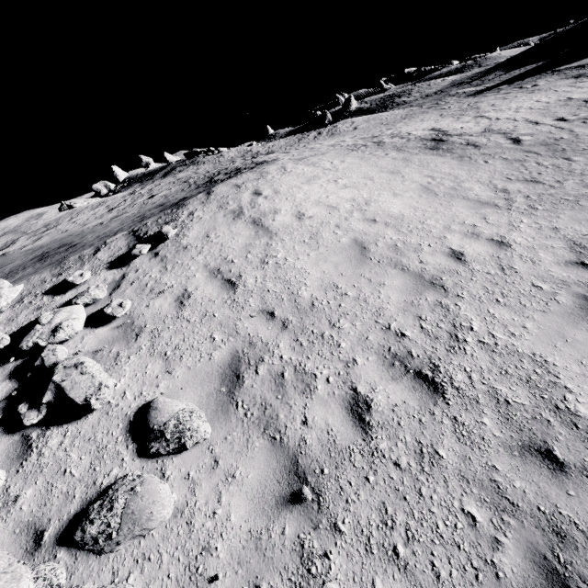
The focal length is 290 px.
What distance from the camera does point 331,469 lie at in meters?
3.52

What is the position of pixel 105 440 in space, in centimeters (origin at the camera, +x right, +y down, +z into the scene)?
(-267, 208, 416)

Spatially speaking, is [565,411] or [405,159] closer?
[565,411]

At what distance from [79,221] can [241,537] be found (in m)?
23.6

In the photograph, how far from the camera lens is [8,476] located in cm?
398

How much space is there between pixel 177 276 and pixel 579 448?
24.0 feet

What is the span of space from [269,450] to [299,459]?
1.32 ft

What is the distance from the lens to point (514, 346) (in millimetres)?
4363

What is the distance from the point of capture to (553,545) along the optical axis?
107 inches

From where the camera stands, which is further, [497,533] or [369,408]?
[369,408]

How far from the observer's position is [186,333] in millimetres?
5508

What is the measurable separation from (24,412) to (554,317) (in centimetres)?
839

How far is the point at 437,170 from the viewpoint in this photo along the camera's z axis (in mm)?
10648

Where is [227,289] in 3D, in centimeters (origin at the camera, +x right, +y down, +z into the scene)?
(-143, -9, 632)

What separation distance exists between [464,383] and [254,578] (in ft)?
11.0

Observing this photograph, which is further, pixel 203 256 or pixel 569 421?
pixel 203 256

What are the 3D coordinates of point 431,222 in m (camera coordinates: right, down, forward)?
(3.44, -1.78, 7.36)

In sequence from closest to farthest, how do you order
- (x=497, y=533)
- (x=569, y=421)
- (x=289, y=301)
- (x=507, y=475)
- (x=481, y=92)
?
(x=497, y=533), (x=507, y=475), (x=569, y=421), (x=289, y=301), (x=481, y=92)

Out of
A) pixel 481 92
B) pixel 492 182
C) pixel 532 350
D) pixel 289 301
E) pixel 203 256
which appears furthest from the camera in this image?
pixel 481 92

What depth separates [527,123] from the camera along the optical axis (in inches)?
554

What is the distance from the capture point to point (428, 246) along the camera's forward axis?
21.6 feet

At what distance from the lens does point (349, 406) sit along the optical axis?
405cm

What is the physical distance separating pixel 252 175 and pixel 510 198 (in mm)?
8936
